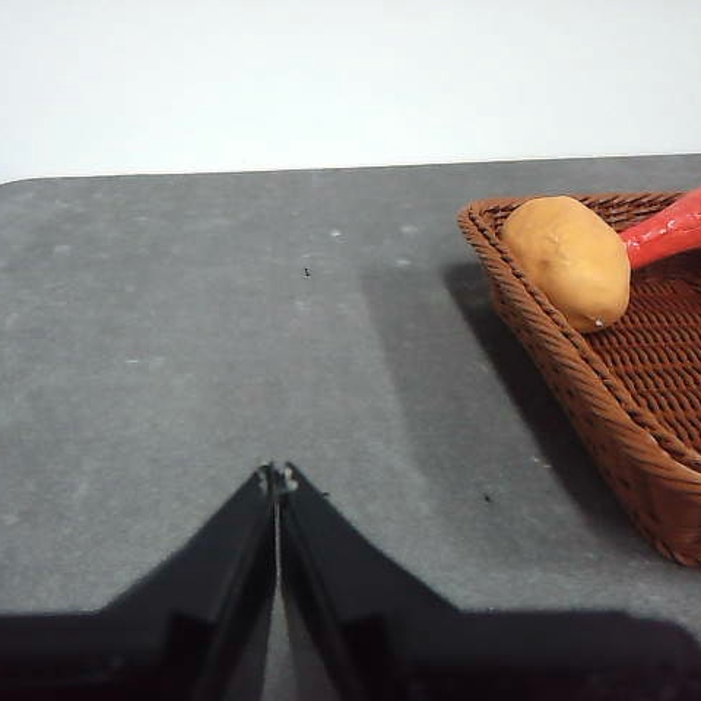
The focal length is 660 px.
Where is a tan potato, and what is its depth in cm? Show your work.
Pixel: (568, 251)
Edges: (524, 203), (624, 311)
Span in the image = sqrt((624 - 524)^2 + (311 - 203)^2) = 147 px
True span: about 8.5 cm
Distance = focal length * true span / span in the image = 660 * 8.5 / 147 = 38.2 cm
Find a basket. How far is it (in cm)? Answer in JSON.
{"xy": [643, 386], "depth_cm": 34.3}
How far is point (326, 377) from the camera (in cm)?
38.4
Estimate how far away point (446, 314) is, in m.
0.44
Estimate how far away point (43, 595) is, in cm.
26.1
